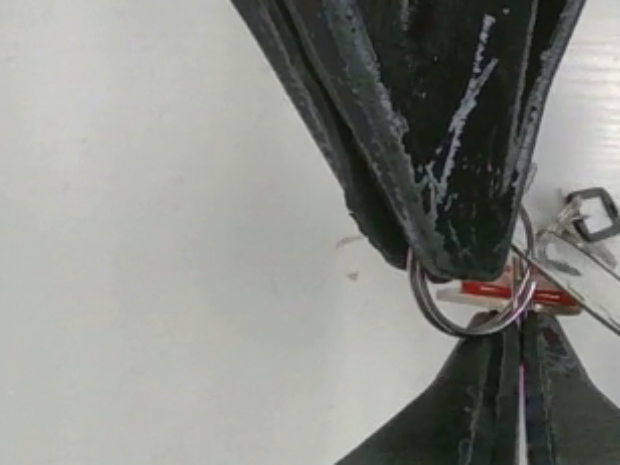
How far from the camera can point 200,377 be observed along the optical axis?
0.423 meters

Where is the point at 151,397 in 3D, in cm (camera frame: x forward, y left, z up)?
(43.1, 6.9, -7.6)

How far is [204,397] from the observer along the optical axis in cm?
42.3

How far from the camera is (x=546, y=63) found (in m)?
0.118

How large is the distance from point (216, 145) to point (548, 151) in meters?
0.150

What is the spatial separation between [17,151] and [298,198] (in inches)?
5.34

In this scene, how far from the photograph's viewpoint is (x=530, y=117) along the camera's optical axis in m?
0.120

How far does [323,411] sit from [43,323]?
138mm

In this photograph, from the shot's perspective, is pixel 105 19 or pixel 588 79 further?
pixel 105 19

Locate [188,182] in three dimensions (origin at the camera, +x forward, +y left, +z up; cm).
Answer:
(42.2, 5.2, 2.3)

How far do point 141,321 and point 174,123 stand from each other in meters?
0.091

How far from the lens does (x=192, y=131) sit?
0.420 metres

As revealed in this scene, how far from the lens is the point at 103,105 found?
43.3 centimetres

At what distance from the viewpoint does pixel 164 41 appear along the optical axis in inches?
16.66

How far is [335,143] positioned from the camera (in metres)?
0.117

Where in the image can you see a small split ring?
(470, 308)

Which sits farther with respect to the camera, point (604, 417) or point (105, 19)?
point (105, 19)

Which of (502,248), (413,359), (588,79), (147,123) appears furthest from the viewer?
(147,123)
